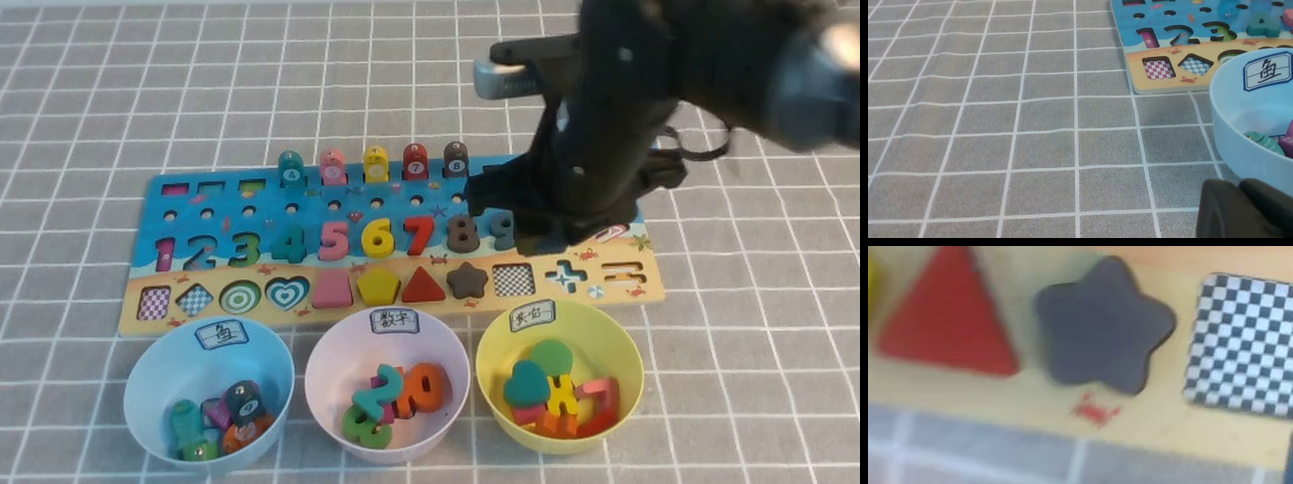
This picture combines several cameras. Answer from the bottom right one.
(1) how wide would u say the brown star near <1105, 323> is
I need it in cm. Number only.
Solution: 3.4
